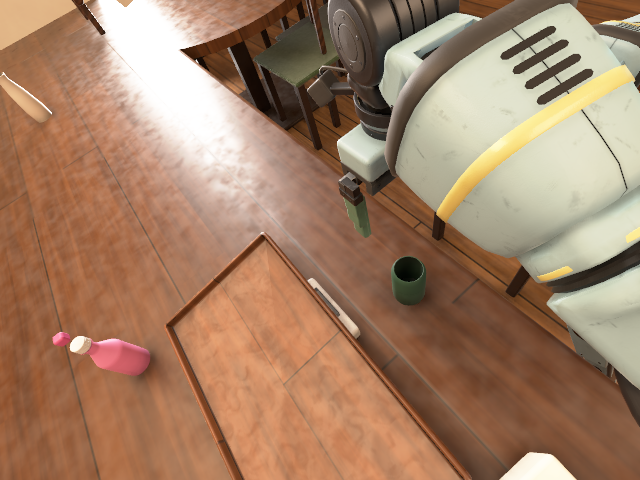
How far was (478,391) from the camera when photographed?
0.539m

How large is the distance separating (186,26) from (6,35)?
65.32 inches

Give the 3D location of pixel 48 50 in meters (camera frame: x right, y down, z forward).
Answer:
(-1.477, -1.031, 1.794)

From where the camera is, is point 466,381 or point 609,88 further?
point 466,381

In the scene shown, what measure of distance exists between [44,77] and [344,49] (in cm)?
204.3

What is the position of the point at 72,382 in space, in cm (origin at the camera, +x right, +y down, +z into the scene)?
(-53.9, 31.0, 71.8)

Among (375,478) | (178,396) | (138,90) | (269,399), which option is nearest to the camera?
(375,478)

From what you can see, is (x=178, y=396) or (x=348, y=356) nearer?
(x=348, y=356)

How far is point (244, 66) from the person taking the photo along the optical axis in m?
2.010

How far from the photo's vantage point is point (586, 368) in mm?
522

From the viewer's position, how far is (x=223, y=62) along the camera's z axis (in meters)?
2.836

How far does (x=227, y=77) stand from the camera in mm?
2694

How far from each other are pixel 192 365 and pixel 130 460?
0.616ft

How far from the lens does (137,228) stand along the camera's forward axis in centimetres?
91.9

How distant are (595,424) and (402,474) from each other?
29.5 cm

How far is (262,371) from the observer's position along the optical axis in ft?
1.987

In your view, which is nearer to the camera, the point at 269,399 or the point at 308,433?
the point at 308,433

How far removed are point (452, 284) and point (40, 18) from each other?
3.143 meters

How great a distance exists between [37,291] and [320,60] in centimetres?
152.5

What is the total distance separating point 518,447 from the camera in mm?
492

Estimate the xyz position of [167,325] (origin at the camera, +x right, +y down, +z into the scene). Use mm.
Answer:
(-328, 184, 710)

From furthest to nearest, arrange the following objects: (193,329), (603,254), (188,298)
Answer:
1. (188,298)
2. (193,329)
3. (603,254)

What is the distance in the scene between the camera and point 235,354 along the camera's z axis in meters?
0.639
